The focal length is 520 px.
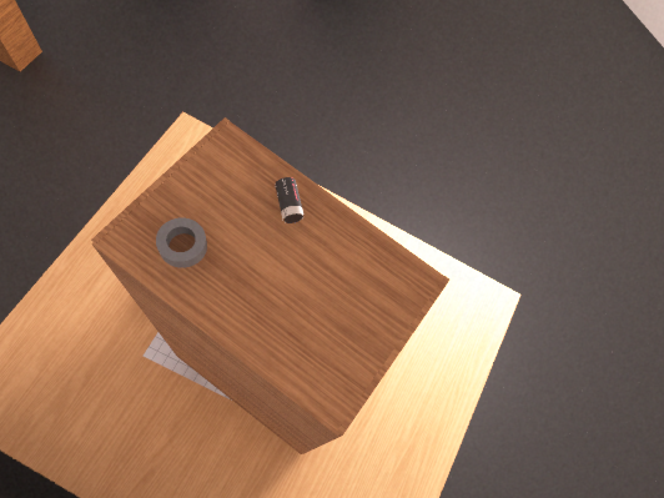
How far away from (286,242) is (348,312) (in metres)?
0.114

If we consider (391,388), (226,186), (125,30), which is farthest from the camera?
(125,30)

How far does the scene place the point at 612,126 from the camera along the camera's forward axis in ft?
8.323

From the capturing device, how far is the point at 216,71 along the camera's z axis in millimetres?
2372

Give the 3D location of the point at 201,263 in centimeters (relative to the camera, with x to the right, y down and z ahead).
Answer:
(-15.1, 1.8, 60.4)

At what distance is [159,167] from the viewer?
1.352 metres

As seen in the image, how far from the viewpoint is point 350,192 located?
7.240ft

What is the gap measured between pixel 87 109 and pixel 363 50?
1.270 meters

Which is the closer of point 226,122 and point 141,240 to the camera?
point 141,240

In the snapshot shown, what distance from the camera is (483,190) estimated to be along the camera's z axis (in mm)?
2295

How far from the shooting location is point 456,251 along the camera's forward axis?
2.157 metres

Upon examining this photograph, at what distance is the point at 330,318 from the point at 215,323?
12.9 centimetres

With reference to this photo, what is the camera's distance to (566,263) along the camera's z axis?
2197 millimetres

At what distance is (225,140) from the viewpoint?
2.213ft

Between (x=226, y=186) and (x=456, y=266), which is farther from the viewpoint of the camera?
(x=456, y=266)

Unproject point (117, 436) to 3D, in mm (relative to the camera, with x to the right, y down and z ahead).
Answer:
(-449, 394, 1090)

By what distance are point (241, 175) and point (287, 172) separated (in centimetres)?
5.8
